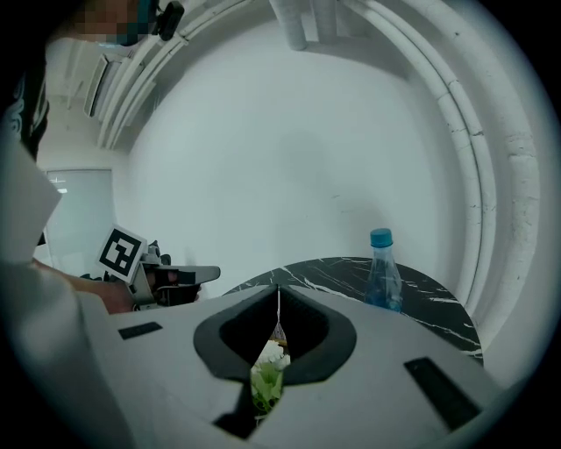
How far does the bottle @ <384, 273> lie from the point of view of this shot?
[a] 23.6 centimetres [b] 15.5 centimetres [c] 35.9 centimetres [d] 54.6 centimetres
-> b
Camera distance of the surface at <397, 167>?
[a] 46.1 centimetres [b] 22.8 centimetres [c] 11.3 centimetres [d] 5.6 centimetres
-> a
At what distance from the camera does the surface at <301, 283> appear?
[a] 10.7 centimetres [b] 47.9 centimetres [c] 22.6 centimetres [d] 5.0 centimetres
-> b
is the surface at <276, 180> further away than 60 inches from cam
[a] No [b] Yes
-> a
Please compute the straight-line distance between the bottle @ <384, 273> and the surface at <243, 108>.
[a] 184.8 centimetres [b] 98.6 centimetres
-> b
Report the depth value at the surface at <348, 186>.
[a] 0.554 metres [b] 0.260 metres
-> a
